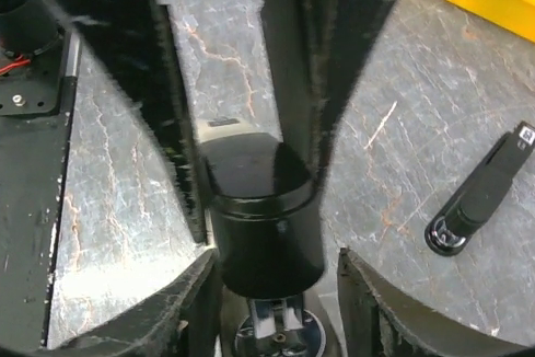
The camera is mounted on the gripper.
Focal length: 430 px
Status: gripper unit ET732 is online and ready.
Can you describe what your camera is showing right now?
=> Dark gripper fingers reach into view around a glossy black cylindrical part above a grey, marble-patterned surface with pale and rusty veins. Another black device with a rounded end lies on the surface to the right. A dark panel with a screw and a red wire is at the left, and a bit of something yellow shows in the top right corner.
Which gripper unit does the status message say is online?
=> The status message says gripper unit ET732 is online.
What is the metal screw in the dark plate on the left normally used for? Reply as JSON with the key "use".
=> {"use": "fastening parts together"}
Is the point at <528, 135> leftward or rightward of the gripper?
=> right
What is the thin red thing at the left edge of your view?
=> A red wire
